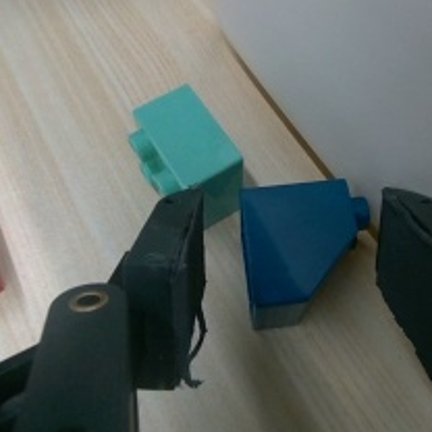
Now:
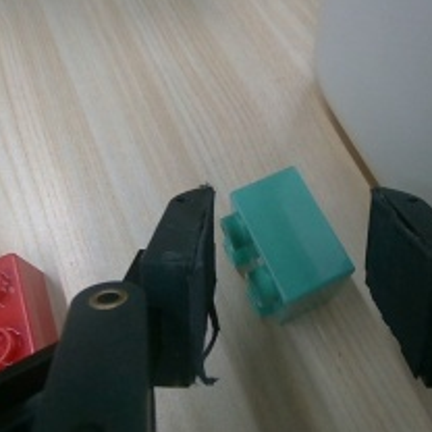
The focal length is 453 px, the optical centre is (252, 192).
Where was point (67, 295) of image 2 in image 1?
[2, 227]
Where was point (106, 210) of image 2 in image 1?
[36, 153]
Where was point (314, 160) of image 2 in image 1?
[224, 95]
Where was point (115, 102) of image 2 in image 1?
[41, 62]
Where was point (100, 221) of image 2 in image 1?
[31, 162]
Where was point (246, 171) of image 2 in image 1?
hidden
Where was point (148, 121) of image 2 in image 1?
[72, 75]
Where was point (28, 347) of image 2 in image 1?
out of view
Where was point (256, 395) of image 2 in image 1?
hidden
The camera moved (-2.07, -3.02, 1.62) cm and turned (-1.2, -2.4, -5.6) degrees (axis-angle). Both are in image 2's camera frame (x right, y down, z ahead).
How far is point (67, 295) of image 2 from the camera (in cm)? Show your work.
In image 1: (2, 227)
Lens distortion: small
Without the rotation = (2, 227) rotated by (1.2, 2.4, 5.6) degrees = (25, 194)
Shift in y = 194 - 295 = -101 px
Pixels from centre = 194 - 192 = 2 px
Depth = (focal length · move down - pixels from centre · move ahead) / shift = (453 · (-3.02) - 2 · 1.62) / (-101) = (-1368.06 - 3.24) / (-101) = -1371.3 / (-101) = 13.6 cm
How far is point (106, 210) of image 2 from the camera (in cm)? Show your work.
In image 1: (36, 153)
Lens distortion: small
Without the rotation = (36, 153) rotated by (1.2, 2.4, 5.6) degrees = (63, 125)
Shift in y = 125 - 210 = -85 px
Pixels from centre = 125 - 192 = -67 px
Depth = (focal length · move down - pixels from centre · move ahead) / shift = (453 · (-3.02) - (-67) · 1.62) / (-85) = (-1368.06 - (-108.54)) / (-85) = -1259.52 / (-85) = 14.8 cm
